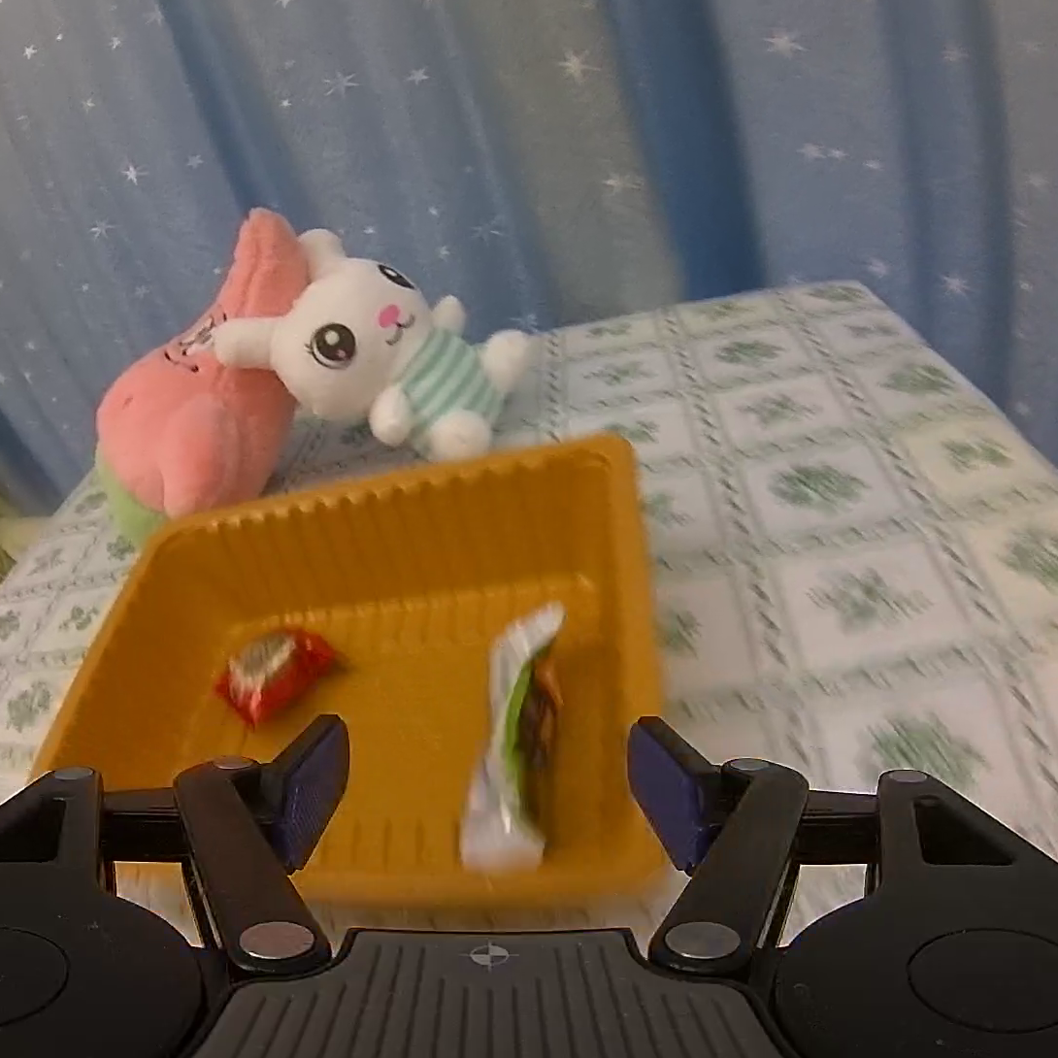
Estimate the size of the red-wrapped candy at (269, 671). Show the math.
Real size ≈ 5.5 cm
Edge pixels: (232, 707), (313, 632)
Size in the image = √((313 − 232)² + (707 − 632)²) = 110 px
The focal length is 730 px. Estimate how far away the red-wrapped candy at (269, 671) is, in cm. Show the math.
Depth = focal length × real size ÷ size in the image = 730 × 5.5 ÷ 110 = 36.5 cm
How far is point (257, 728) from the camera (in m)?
0.347
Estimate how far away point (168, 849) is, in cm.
8.2
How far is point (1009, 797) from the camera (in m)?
0.211
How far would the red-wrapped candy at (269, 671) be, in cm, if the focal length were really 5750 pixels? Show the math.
Depth = focal length × real size ÷ size in the image = 5750 × 5.5 ÷ 110 = 287.5 cm
